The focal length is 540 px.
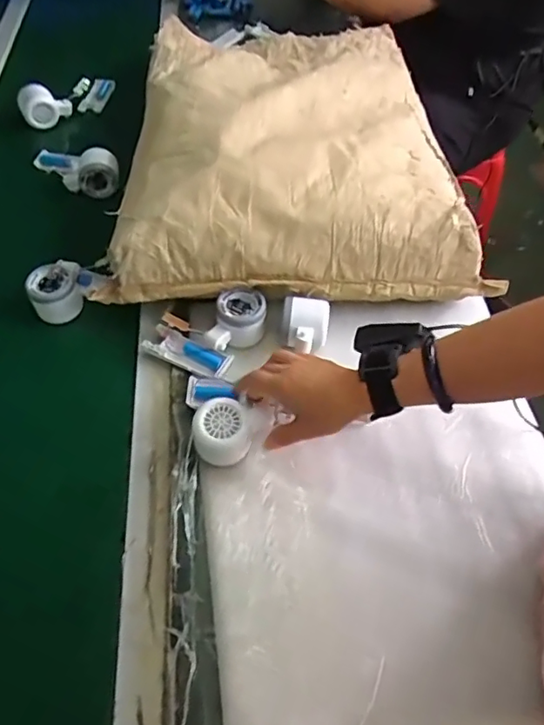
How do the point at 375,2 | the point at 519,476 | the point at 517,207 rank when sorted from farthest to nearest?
the point at 517,207 → the point at 375,2 → the point at 519,476

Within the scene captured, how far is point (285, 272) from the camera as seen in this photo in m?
0.629

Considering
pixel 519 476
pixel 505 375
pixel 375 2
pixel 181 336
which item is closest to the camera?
pixel 505 375

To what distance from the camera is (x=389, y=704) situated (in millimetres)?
447

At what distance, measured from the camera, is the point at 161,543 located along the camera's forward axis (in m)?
0.520

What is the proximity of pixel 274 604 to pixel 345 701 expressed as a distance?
0.093 metres

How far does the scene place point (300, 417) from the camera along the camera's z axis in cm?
53.0

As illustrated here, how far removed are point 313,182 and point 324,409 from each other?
0.277 m

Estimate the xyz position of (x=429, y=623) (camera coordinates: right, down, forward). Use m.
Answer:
(0.140, 0.233, 0.491)

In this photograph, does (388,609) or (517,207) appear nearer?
(388,609)

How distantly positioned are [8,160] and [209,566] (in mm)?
739

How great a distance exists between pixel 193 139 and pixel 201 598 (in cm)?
52.4

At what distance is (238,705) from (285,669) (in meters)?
0.046

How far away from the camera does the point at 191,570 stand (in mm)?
507

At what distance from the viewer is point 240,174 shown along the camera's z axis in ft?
2.071

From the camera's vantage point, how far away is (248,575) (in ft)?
1.658

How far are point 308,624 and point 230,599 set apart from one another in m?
0.072

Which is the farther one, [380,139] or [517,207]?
[517,207]

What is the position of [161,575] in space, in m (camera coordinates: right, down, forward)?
(-0.102, 0.198, 0.503)

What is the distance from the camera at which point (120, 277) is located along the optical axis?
62.4 centimetres

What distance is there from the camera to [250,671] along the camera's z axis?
45.8 centimetres

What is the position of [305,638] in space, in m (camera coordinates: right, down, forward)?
(0.029, 0.240, 0.476)

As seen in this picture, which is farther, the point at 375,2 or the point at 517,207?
the point at 517,207
